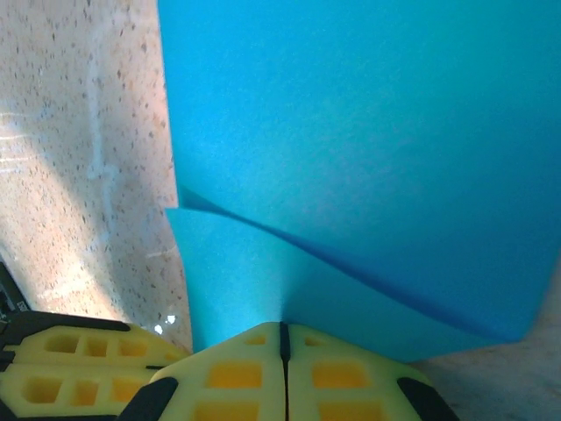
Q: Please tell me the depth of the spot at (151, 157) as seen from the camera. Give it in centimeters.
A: 11.9 centimeters.
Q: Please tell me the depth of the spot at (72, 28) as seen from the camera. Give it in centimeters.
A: 13.4 centimeters.
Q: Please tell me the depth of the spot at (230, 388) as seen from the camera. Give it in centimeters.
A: 5.9 centimeters.
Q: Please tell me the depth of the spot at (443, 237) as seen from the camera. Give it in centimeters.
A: 6.1 centimeters.
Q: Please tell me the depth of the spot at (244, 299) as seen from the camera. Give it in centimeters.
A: 10.4 centimeters.
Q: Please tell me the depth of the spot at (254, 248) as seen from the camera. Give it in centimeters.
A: 9.4 centimeters.
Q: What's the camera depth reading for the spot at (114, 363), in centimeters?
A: 11.8 centimeters.
